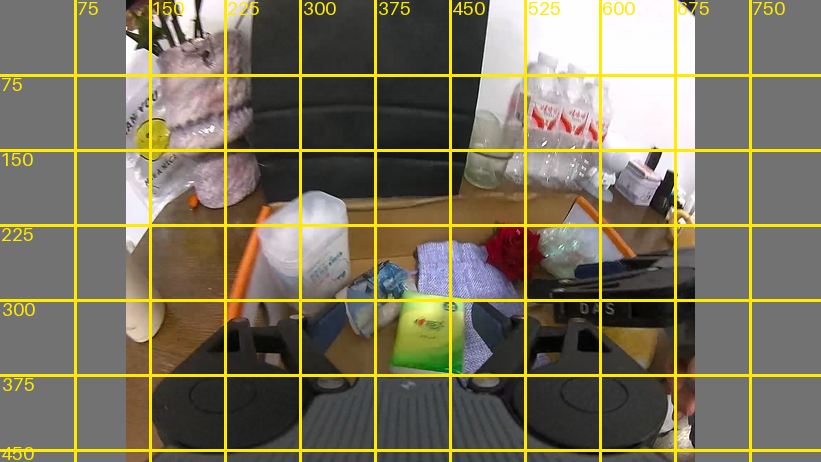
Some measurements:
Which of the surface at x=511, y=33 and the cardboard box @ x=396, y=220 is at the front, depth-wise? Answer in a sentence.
It looks like the cardboard box @ x=396, y=220 is nearer.
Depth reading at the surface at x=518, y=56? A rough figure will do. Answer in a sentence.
I'd say 12 inches.
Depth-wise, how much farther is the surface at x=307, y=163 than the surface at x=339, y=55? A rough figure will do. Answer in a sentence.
The surface at x=307, y=163 is 3 inches farther back.
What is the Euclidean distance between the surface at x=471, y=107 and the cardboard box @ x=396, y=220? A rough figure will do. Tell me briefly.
Just about 6 inches.
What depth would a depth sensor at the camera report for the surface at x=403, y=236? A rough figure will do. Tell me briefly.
Looks like 10 inches.
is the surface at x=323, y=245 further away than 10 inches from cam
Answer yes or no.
no
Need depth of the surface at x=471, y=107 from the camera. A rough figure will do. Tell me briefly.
About 10 inches.
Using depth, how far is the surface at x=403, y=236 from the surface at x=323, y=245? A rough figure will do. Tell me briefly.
Straight line: 4 inches.
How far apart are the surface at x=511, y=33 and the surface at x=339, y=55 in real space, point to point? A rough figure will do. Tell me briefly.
Approximately 10 inches.
